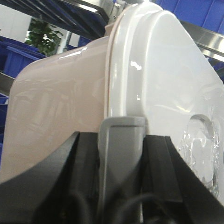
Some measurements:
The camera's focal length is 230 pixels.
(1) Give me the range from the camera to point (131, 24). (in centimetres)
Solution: The depth is 13.5 centimetres.
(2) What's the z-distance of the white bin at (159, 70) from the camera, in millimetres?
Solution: Maybe 149 millimetres.
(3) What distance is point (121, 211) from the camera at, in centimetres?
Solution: It's about 8.8 centimetres away.
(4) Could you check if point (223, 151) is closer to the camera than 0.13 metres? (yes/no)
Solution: no
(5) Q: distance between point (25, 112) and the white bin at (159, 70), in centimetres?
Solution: Just about 12.2 centimetres.
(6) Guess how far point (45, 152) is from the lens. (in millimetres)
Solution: The depth is 180 millimetres.
